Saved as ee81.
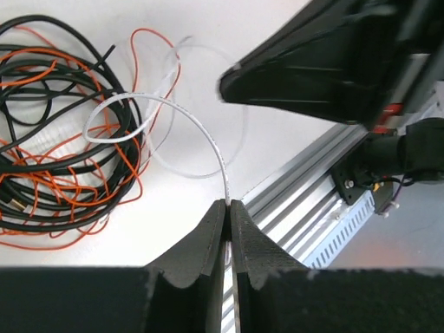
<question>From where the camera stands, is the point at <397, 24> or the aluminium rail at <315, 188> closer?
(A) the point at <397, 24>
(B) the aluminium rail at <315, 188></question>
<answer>A</answer>
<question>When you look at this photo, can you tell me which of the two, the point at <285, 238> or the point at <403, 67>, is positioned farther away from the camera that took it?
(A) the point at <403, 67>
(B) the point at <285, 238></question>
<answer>B</answer>
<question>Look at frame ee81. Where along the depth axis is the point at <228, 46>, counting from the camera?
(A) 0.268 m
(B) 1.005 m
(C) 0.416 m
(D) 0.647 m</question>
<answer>C</answer>
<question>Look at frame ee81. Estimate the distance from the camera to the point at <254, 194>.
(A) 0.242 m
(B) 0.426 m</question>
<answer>B</answer>
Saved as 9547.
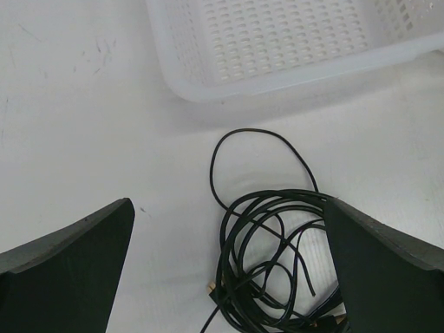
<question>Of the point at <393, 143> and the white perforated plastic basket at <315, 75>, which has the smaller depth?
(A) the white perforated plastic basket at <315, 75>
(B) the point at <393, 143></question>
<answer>A</answer>
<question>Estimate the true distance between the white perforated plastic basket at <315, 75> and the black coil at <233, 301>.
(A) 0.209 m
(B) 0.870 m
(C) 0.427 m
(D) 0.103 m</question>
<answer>A</answer>
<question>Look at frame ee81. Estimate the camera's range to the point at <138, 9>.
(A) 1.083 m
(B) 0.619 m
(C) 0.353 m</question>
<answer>C</answer>
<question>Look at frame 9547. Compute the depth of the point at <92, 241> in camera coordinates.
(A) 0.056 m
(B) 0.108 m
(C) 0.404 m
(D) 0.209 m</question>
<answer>B</answer>
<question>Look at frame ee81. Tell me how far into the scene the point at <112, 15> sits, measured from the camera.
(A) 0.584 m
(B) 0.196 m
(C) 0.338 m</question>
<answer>C</answer>
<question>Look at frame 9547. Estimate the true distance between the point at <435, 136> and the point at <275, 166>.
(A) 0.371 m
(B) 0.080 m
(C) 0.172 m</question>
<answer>C</answer>
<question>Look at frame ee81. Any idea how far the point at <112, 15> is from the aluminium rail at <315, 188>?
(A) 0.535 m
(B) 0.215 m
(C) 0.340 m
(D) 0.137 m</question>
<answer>C</answer>
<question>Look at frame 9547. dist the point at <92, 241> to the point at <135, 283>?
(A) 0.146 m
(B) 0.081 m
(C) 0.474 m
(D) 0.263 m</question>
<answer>D</answer>
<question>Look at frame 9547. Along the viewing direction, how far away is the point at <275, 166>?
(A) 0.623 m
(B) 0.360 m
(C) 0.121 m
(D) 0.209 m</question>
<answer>B</answer>
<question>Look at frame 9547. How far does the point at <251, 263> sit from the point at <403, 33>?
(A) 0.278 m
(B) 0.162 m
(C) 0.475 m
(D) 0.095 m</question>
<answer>A</answer>
